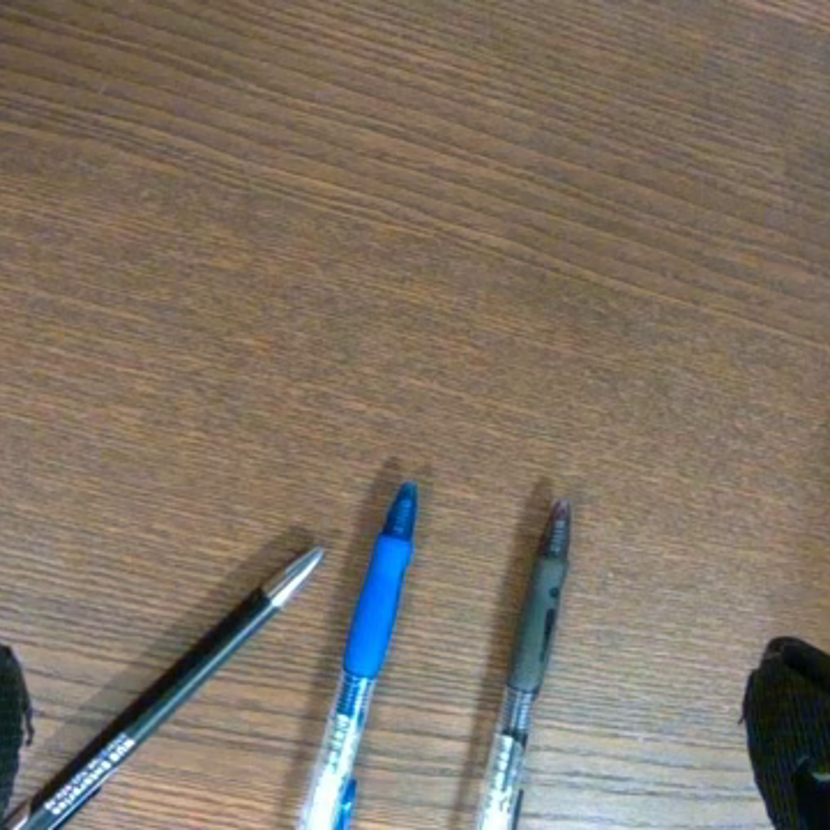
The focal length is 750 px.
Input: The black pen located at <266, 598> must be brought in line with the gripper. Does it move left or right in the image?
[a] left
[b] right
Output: b
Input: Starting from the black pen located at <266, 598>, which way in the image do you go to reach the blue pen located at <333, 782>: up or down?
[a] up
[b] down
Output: b
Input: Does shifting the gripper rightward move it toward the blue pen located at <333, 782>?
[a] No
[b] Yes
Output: a
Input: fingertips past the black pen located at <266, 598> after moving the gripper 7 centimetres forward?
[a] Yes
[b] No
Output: b
